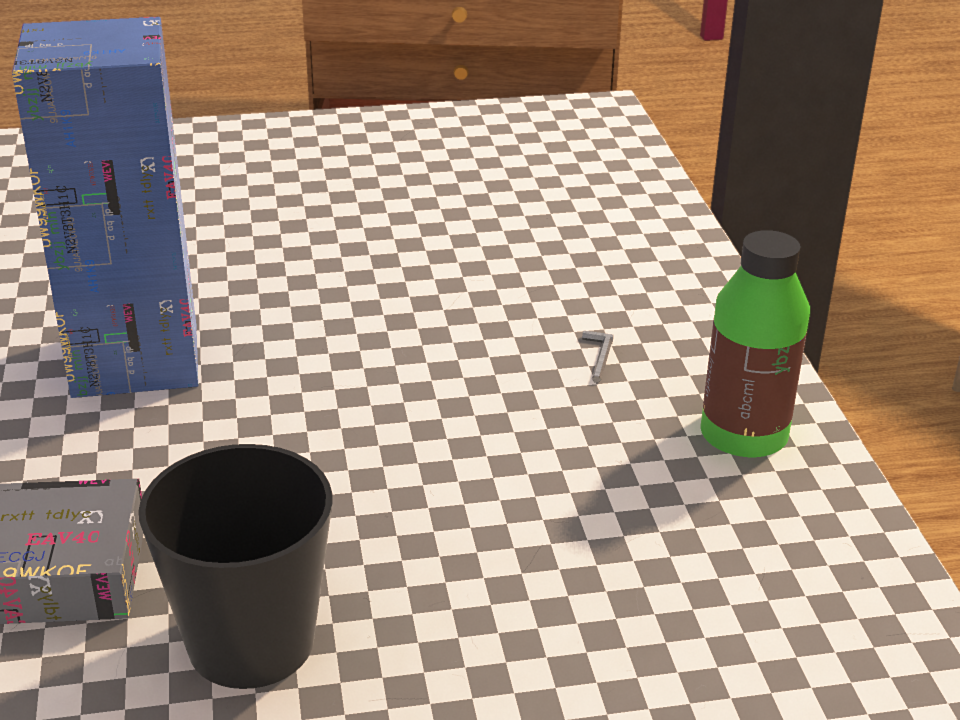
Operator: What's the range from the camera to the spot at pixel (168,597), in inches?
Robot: 25.4 inches
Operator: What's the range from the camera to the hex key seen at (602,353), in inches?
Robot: 35.0 inches
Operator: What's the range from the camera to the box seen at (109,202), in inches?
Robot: 30.9 inches
